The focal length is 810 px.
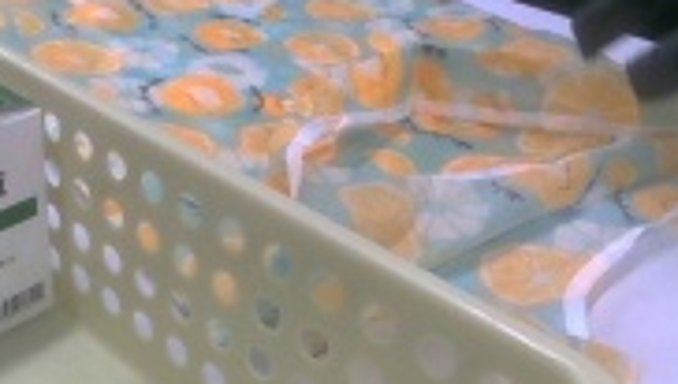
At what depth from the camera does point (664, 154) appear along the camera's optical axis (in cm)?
41.9

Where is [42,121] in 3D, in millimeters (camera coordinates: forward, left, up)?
(235, 89, 21)

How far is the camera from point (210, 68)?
1.481ft

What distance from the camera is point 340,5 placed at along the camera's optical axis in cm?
56.8

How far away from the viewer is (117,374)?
0.798 feet

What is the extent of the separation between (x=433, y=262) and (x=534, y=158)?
113 mm

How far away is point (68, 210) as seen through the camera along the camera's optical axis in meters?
0.241

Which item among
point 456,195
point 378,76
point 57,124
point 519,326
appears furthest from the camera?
point 378,76

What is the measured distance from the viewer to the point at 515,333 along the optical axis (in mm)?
160

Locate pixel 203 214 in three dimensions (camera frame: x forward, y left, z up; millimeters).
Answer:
(204, 35, -6)

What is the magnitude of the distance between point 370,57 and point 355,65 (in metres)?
0.018

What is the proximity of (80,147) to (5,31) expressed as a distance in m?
0.261

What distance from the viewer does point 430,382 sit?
0.174 m

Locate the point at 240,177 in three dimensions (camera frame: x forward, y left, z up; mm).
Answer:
(198, 25, 4)

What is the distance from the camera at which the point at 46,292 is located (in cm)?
25.6

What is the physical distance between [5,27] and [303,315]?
0.346m

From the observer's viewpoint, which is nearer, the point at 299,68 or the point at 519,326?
the point at 519,326

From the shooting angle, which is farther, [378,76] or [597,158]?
[378,76]

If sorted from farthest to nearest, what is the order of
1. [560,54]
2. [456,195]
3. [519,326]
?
[560,54] > [456,195] > [519,326]

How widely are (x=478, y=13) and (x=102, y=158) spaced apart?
42.8 cm

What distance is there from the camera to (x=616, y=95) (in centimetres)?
47.1

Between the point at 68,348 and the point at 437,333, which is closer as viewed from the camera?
the point at 437,333
